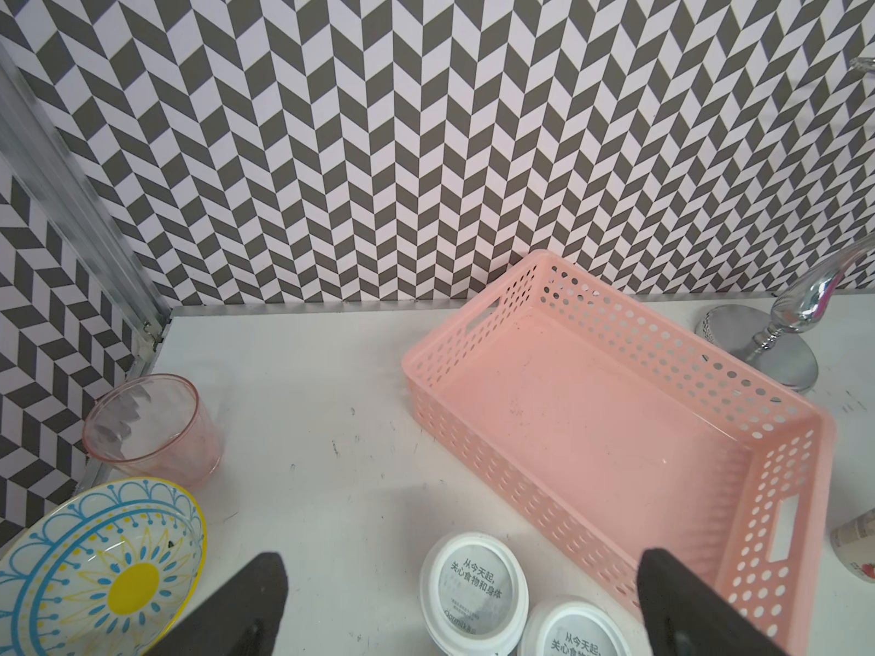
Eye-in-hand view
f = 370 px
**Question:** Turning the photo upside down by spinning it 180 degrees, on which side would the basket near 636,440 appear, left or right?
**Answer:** left

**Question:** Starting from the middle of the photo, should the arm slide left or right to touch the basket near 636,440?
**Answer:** right

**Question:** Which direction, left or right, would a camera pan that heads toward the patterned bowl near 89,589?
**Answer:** left

